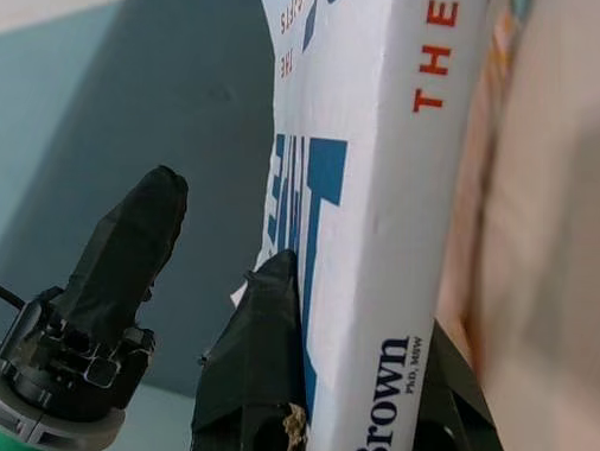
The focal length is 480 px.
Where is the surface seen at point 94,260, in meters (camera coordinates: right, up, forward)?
(-0.077, -0.013, 0.177)

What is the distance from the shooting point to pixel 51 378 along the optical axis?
18.5cm

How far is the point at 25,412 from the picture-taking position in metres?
0.183

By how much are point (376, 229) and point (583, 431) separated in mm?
270

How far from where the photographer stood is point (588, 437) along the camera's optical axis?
10.28 inches

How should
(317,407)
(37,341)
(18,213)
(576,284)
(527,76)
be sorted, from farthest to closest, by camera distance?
(18,213) → (527,76) → (576,284) → (37,341) → (317,407)

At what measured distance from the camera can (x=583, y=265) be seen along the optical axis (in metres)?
0.303

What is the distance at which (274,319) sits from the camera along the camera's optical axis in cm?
7.4

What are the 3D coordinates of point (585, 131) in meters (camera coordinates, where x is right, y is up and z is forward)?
(0.200, 0.066, 0.346)

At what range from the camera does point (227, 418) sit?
64 millimetres

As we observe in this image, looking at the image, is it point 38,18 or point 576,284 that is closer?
point 576,284

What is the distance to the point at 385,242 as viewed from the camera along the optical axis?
6.1 centimetres

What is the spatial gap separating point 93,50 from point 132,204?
71.8cm

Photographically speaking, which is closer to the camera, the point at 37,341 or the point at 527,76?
the point at 37,341

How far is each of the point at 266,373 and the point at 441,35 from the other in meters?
0.049

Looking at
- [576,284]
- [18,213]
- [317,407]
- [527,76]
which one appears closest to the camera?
[317,407]

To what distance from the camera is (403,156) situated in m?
0.059

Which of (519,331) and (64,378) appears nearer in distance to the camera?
(64,378)

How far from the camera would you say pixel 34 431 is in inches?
7.26

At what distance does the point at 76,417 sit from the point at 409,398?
176mm

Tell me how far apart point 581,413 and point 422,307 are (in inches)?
10.39

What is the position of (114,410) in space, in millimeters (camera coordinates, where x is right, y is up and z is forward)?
(-79, -78, 204)

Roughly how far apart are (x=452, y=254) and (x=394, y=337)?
0.372 m
